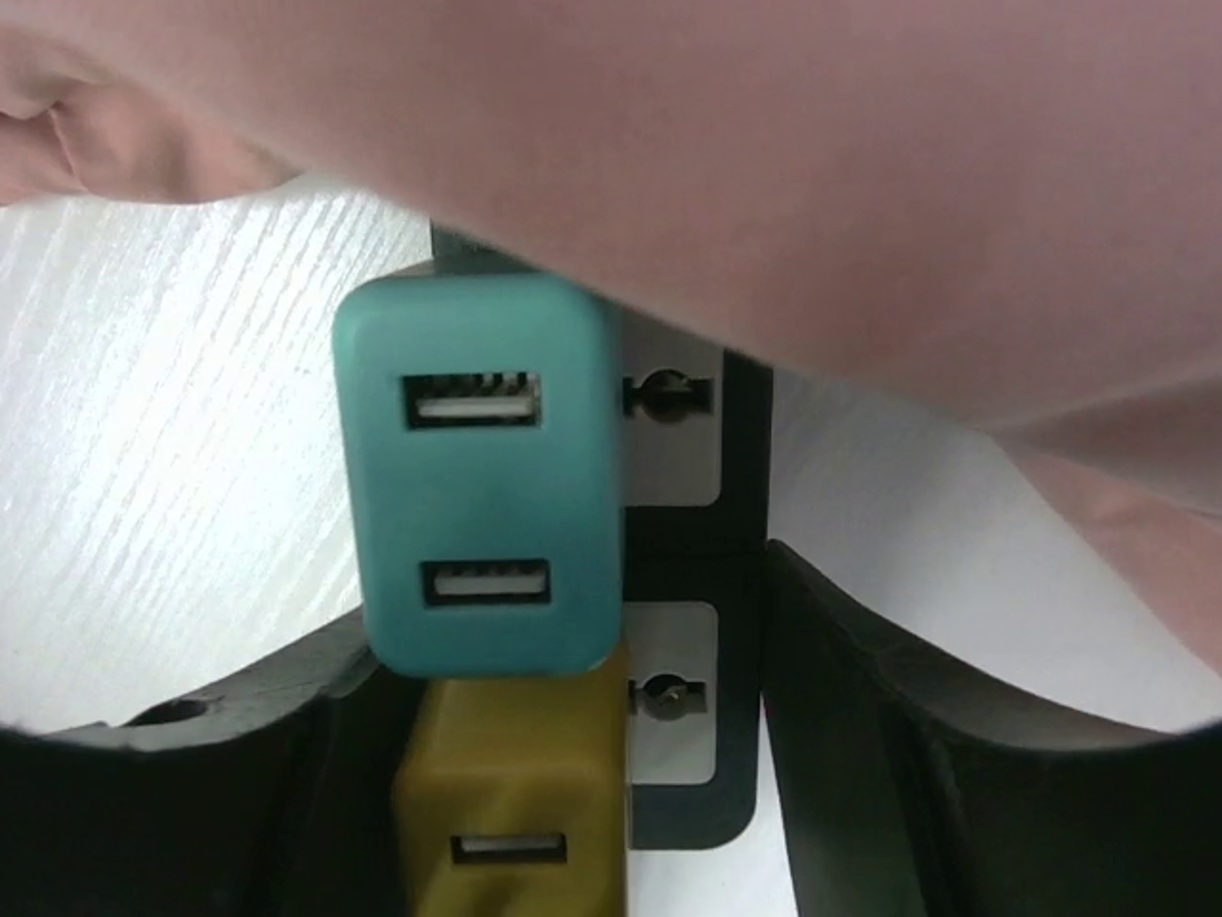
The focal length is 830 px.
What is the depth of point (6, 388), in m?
0.154
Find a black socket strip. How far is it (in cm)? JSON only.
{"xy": [739, 478], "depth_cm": 11.9}
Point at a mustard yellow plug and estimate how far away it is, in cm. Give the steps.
Location: (510, 803)
Edge pixels: (396, 781), (625, 781)
Size in the image = 625 - 396 = 229 px
True size ≈ 2.5 cm
Depth = focal length * true size / size in the image = 830 * 2.5 / 229 = 9.1 cm
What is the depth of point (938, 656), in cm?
9.2
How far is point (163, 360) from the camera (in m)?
0.153
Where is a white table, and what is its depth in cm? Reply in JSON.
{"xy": [62, 442], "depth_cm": 15.7}
